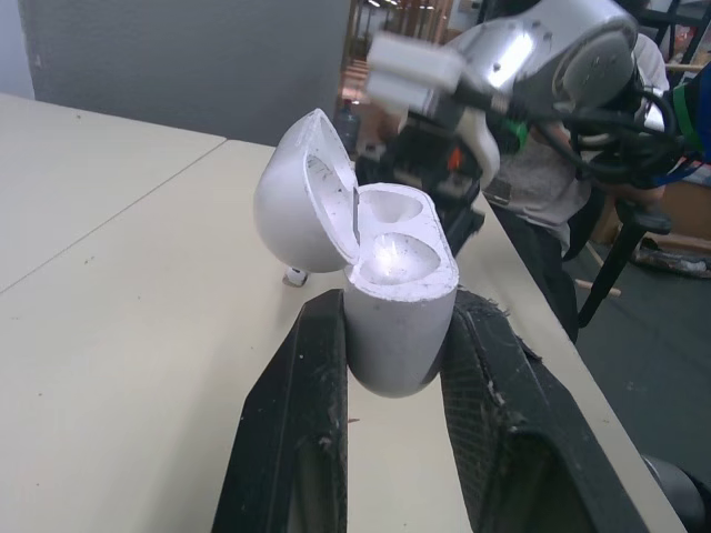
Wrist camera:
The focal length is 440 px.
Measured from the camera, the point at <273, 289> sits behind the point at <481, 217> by 60 mm.
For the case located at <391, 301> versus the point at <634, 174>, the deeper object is the point at <634, 174>.
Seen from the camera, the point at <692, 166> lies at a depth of 313 mm.
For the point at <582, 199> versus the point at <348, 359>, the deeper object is the point at <582, 199>.
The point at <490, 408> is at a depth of 62 mm.
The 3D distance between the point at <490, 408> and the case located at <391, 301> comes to 22 mm.
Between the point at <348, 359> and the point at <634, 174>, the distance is 316 mm.
